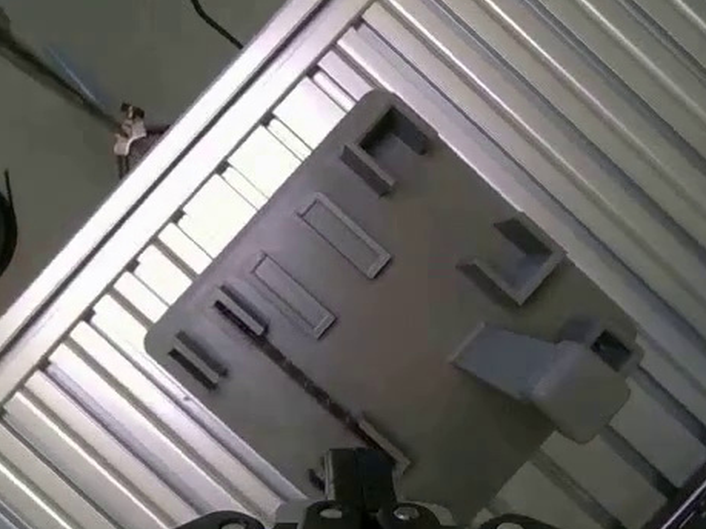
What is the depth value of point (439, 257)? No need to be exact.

360 millimetres.

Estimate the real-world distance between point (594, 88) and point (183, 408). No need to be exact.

311 millimetres.

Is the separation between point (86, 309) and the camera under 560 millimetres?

Yes.

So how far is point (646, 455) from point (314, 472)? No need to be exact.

202 millimetres.

